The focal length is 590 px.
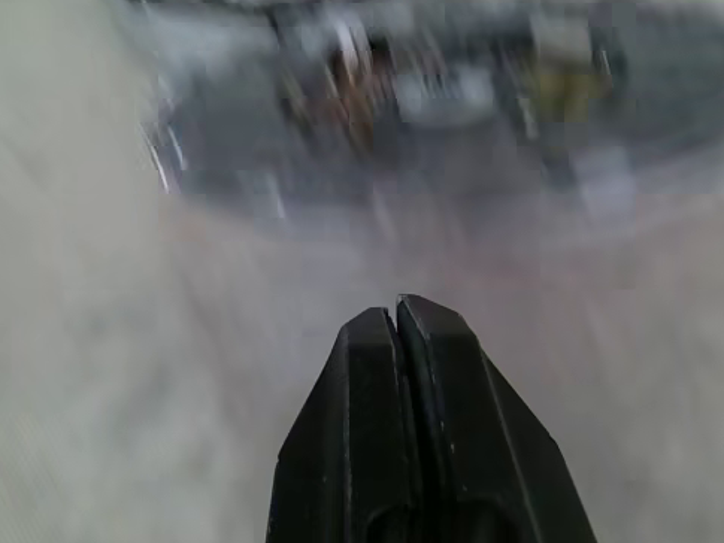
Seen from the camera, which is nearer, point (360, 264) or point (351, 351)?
point (351, 351)

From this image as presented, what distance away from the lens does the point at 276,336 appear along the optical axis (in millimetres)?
141

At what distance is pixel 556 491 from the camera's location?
0.201ft

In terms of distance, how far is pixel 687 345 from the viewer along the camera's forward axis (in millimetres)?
142

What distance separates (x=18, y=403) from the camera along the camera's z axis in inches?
5.33

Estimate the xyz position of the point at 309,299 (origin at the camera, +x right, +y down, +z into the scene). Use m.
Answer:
(-0.013, 0.007, 0.143)

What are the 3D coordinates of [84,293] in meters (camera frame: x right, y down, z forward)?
(-0.069, 0.005, 0.144)

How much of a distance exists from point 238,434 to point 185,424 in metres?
0.01

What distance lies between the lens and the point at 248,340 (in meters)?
0.14

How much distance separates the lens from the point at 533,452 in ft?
0.21

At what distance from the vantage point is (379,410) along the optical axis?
0.223ft

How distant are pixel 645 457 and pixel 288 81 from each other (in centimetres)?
12.1

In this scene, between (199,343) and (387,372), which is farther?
(199,343)

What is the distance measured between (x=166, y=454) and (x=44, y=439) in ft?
0.09

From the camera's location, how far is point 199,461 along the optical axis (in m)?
0.13

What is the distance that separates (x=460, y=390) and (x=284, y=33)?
0.363 ft

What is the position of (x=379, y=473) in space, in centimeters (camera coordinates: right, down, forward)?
(0.2, 2.1, 6.1)

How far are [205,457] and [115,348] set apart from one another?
35 millimetres

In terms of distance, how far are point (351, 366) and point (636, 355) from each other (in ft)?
0.31

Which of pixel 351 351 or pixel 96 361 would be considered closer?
pixel 351 351

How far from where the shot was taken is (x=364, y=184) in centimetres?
14.6
